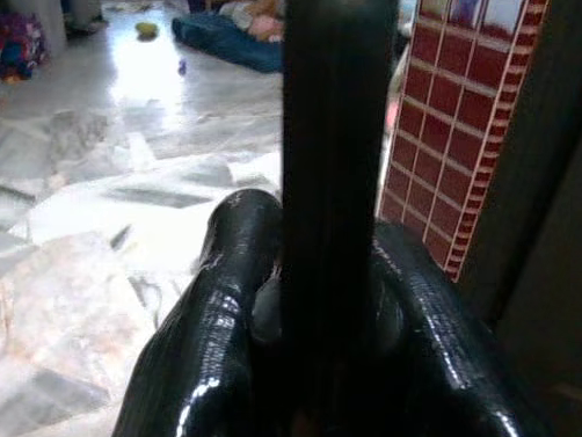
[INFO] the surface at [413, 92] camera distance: 0.599m
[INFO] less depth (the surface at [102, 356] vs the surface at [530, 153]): the surface at [530, 153]
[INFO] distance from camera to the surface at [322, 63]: 0.062m
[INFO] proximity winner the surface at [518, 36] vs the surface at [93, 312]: the surface at [518, 36]
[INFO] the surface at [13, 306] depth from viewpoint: 1.064m
